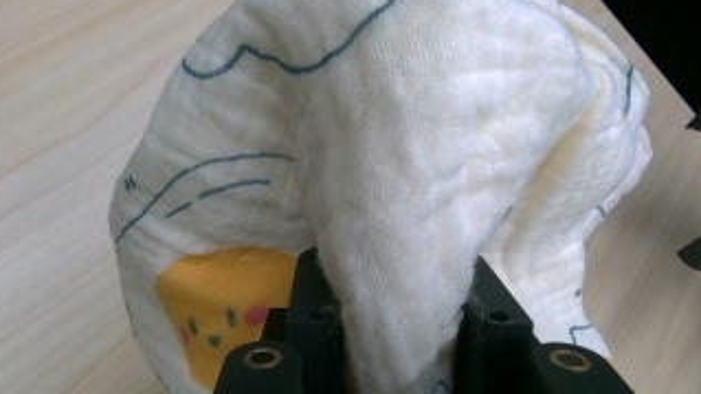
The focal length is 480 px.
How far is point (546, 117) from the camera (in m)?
0.081
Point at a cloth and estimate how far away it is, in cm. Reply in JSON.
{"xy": [398, 126], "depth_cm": 7.1}
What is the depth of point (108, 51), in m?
0.214
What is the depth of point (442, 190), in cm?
7.4
